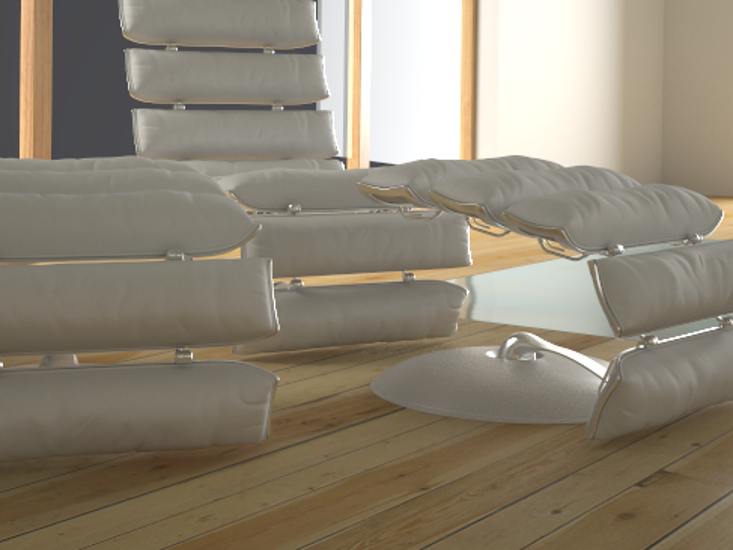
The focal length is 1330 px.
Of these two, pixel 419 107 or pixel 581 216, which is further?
pixel 419 107

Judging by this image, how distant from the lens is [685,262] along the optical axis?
2264 mm

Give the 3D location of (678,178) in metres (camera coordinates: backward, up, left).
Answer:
(-8.31, 0.60, -1.92)

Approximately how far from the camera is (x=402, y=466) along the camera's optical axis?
2048 millimetres

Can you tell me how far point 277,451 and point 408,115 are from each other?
4.22 meters

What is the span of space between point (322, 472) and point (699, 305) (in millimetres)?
722

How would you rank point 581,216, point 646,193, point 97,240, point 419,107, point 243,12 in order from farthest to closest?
1. point 419,107
2. point 243,12
3. point 646,193
4. point 581,216
5. point 97,240

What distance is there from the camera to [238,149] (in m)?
3.35

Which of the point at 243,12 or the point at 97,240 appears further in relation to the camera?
the point at 243,12

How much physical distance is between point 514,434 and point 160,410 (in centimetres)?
61

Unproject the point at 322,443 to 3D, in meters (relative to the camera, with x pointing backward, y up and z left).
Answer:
(-2.17, -0.27, 0.07)

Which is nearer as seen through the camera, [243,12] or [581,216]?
[581,216]

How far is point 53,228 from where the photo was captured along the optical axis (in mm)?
2019

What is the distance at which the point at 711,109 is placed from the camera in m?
8.14

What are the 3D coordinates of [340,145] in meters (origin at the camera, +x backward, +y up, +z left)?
(-5.77, 0.56, 0.11)

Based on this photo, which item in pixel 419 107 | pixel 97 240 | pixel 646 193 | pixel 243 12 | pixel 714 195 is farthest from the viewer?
pixel 714 195

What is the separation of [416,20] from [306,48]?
2.87 ft

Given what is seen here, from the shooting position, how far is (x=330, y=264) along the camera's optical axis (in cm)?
281

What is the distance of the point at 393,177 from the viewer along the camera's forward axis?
2.40 metres

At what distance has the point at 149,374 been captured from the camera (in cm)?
201

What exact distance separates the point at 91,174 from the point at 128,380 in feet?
1.37

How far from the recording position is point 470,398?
2.39 m

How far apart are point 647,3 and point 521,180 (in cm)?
601
